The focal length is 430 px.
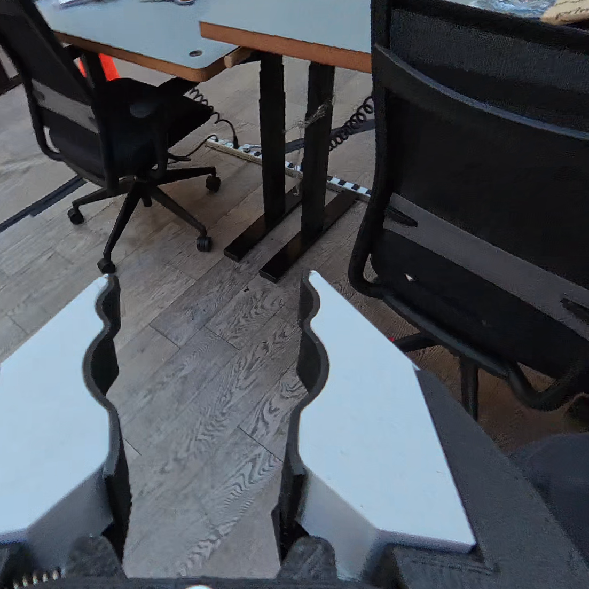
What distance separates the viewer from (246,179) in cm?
200.1

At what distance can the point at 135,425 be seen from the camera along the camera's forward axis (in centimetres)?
122.3

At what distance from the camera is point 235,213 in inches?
72.74

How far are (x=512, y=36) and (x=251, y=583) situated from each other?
587 mm

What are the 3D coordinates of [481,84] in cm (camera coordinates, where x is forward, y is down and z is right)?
(56.1, -24.0, 20.5)

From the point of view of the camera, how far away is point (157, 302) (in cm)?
153.1

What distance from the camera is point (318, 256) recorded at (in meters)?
1.69

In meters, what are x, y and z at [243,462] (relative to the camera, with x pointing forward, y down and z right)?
(1.178, 0.473, -0.152)

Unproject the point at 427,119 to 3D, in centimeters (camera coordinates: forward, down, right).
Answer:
(67.9, -24.7, 17.9)

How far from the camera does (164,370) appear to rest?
4.437 feet

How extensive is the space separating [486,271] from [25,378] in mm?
873

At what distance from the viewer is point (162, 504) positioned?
3.572 feet

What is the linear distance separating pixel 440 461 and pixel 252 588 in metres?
0.04

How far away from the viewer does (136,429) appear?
3.990 ft

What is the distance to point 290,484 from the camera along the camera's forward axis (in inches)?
2.89
